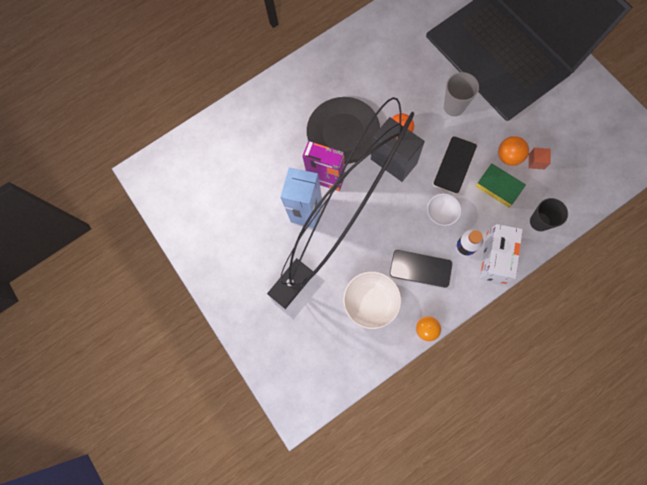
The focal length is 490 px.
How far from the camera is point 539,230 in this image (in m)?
1.210

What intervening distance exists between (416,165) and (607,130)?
51.1cm

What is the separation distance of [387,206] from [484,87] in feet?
1.396

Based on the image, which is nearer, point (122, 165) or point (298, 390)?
point (298, 390)

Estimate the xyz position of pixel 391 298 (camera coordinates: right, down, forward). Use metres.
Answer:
(0.167, 0.138, 1.188)

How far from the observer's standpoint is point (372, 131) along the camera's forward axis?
129.7 cm

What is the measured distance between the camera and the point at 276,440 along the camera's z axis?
199.6cm

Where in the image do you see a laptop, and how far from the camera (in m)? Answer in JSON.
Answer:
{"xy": [523, 44], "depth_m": 1.334}

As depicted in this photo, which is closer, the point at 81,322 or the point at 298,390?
the point at 298,390

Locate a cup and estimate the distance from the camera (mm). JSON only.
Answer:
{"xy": [548, 215], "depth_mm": 1217}

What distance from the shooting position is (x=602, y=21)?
1.184 metres

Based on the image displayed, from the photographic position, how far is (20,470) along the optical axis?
2.020m

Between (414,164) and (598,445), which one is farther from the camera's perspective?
(598,445)

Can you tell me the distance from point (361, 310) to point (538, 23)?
91.1 cm

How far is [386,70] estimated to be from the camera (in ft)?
4.436

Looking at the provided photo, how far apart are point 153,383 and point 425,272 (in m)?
1.419

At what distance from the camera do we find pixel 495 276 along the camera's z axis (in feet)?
3.723

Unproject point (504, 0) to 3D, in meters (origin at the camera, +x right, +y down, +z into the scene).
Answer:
(0.506, -0.678, 1.357)

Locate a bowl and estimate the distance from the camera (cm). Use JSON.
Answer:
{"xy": [444, 209], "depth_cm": 124.2}

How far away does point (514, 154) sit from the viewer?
3.957 ft
